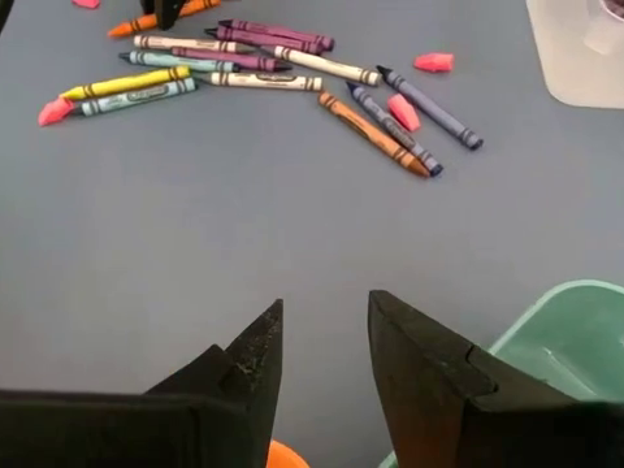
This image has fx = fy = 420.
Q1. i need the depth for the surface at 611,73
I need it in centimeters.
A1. 27.2 cm

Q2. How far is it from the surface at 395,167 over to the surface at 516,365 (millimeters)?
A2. 131 mm

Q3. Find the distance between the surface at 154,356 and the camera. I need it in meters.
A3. 0.211 m

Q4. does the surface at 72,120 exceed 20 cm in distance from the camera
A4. Yes

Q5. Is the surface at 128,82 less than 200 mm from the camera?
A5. No

